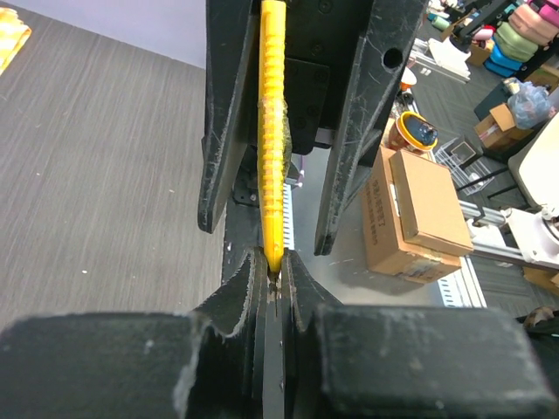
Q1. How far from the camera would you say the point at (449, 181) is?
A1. Around 70.5cm.

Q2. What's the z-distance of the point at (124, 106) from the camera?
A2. Around 64.3cm.

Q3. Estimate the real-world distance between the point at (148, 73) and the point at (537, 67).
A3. Around 444.6cm.

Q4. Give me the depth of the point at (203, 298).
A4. Around 51.1cm.

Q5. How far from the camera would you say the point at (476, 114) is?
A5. Around 336.6cm.

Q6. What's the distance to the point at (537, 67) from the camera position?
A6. Around 367.5cm.

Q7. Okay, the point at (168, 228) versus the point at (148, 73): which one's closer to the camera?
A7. The point at (168, 228).

